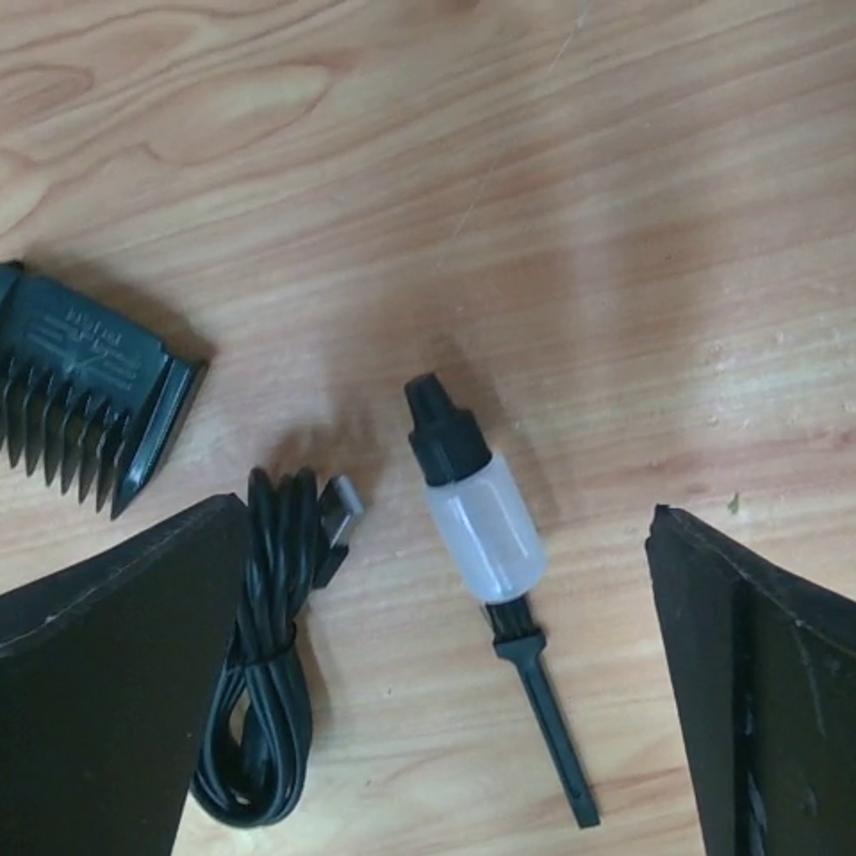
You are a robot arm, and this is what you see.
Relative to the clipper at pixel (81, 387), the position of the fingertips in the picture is lower.
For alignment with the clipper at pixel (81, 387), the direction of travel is left.
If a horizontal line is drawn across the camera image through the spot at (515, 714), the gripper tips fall above it.
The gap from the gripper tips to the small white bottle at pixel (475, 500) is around 1.9 cm.
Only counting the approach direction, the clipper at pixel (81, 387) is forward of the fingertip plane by 3.7 cm.
